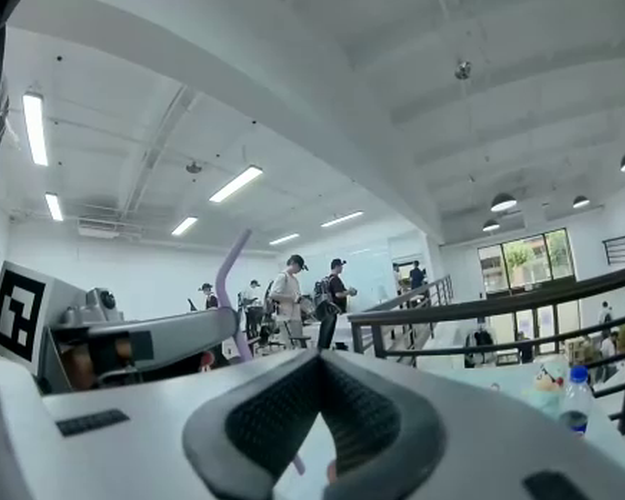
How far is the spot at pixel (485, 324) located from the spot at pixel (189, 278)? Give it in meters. 9.956 meters
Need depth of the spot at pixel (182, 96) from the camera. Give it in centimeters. 202.9 centimeters
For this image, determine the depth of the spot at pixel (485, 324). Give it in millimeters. 6152 millimeters
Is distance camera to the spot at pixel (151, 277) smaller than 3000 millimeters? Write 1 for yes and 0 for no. 0
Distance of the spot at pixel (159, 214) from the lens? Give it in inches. 205.6 inches
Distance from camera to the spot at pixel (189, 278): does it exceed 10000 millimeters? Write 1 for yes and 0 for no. 0
